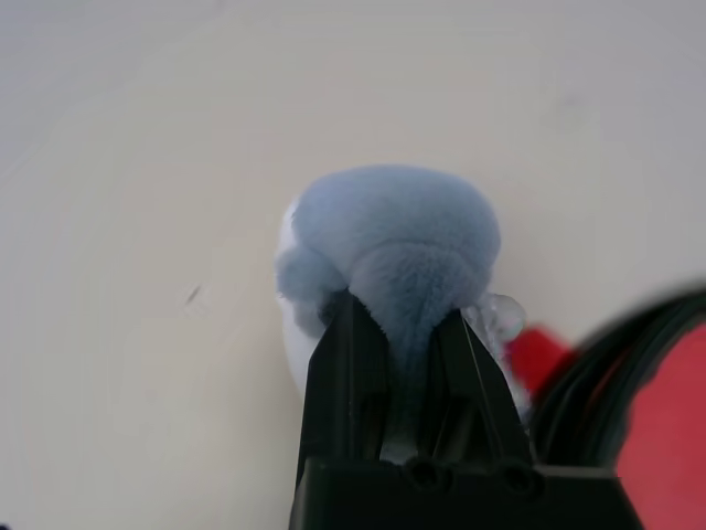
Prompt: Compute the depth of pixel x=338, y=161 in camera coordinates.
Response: 7.4 in

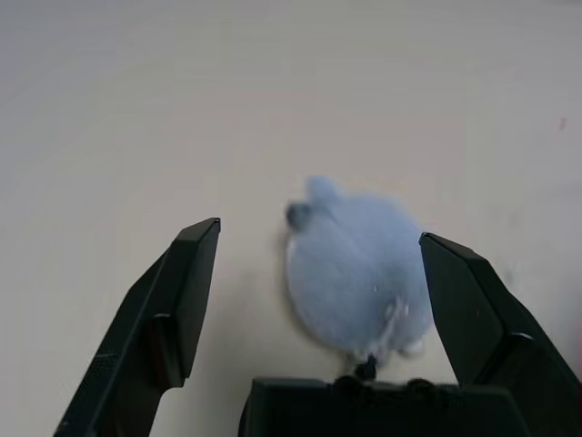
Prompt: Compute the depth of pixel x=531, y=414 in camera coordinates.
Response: 2.9 in

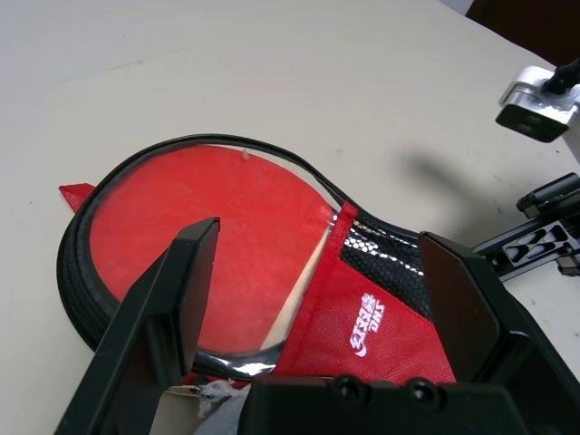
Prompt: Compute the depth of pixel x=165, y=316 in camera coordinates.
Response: 3.0 in

